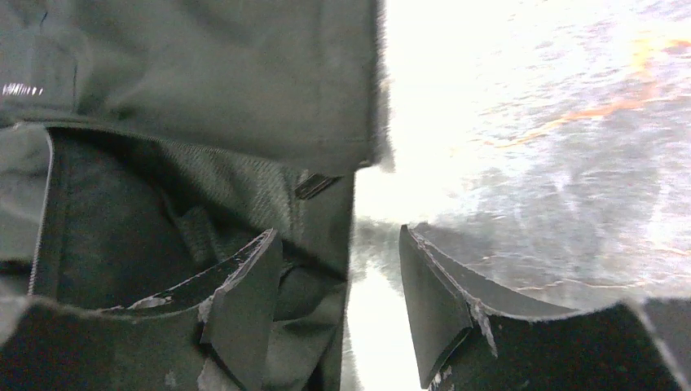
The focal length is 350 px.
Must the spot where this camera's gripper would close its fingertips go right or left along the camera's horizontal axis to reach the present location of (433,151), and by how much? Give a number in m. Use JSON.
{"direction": "right", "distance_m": 0.039}

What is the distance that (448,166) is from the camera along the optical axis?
143mm

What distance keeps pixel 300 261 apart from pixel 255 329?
0.071 metres

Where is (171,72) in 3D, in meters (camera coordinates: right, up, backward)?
(-0.103, 0.075, -0.210)

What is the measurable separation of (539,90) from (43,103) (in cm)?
37.8

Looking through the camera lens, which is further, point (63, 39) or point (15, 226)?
point (15, 226)

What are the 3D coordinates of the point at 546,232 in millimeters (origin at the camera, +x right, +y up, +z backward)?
(73, -13, -126)

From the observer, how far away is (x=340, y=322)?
0.554 feet

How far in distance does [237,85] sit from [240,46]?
0.79 inches

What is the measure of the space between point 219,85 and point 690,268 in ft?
0.681

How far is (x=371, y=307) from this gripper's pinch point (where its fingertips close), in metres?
0.040

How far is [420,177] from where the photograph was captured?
0.150m

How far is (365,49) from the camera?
159mm

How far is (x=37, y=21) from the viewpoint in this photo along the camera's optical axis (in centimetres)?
28.8

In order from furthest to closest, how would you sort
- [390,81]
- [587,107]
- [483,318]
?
[390,81] → [587,107] → [483,318]

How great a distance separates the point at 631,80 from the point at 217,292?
13.9 cm

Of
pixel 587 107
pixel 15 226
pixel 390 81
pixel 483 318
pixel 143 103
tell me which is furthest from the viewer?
pixel 15 226

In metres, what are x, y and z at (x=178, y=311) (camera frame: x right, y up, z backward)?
(-0.030, -0.021, -0.063)

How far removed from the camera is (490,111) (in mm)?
135

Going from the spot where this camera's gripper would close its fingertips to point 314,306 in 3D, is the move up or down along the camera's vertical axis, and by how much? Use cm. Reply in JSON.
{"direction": "down", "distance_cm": 3.7}

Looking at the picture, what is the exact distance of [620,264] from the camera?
0.115 m

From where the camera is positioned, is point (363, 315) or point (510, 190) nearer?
point (510, 190)

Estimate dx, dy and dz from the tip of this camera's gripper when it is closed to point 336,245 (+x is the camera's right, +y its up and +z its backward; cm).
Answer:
(-0.2, -0.7, -2.1)

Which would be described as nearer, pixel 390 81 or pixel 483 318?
pixel 483 318

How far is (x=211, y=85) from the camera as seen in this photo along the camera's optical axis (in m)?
0.192

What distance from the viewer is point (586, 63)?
0.388ft

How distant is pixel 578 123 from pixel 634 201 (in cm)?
3.1
